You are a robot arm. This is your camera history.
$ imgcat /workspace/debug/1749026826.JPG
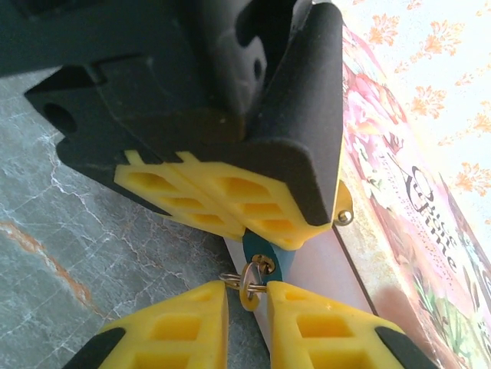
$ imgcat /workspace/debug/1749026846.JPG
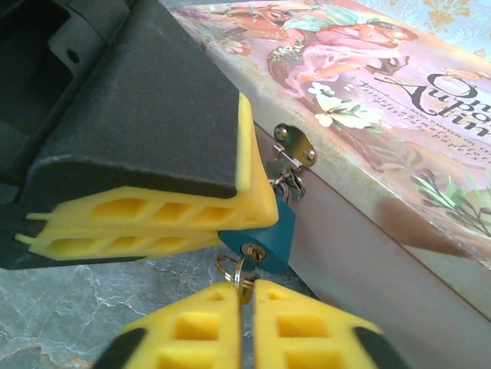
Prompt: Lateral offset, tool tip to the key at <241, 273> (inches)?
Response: Left 0.1 inches.

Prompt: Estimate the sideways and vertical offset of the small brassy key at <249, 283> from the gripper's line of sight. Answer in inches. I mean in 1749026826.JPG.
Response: Left 0.0 inches and up 0.1 inches.

